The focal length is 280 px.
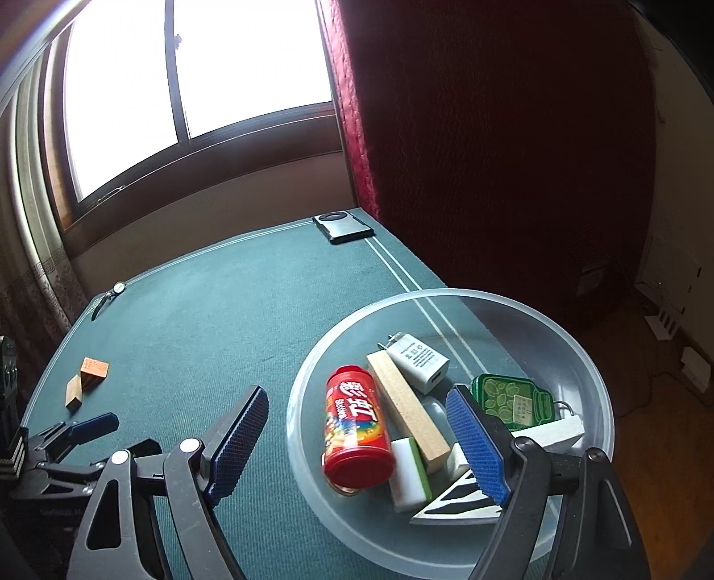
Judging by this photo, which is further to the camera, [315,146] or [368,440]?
[315,146]

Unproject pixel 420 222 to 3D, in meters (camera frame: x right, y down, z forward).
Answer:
(0.123, -0.184, 0.526)

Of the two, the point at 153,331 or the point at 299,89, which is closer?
the point at 153,331

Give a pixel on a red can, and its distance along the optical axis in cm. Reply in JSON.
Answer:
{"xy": [355, 431], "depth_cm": 12.5}

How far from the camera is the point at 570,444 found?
12.1cm

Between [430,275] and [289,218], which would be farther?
[289,218]

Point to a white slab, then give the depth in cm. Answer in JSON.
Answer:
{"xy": [551, 431], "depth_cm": 12.3}

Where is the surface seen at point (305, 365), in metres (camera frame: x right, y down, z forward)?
(-0.037, 0.036, 0.189)

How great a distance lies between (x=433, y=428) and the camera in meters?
0.143

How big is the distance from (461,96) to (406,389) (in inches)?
21.94

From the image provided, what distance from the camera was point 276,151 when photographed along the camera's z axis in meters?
0.599

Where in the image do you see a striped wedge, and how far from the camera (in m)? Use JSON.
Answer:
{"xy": [455, 502], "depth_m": 0.107}

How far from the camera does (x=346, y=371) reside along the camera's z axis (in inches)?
7.16

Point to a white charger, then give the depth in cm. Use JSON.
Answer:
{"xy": [417, 362], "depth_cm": 19.3}

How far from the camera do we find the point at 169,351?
26.6cm

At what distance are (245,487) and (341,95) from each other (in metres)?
0.678

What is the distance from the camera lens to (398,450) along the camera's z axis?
13.6 cm

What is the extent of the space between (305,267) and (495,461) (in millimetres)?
349

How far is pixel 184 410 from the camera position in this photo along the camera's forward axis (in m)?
0.200

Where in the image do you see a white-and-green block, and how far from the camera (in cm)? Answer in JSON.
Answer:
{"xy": [408, 475], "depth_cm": 12.3}

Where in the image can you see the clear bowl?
(451, 304)

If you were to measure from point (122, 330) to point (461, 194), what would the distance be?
2.233 ft

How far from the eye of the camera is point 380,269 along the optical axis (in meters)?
0.350
